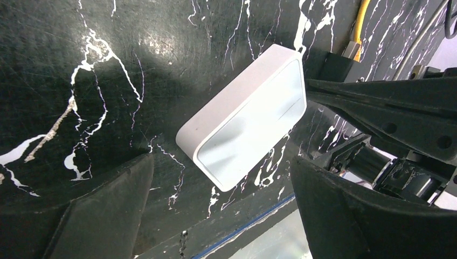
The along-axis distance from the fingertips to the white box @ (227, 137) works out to 1.3 cm.
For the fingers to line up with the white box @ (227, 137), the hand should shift 0.5 cm right.
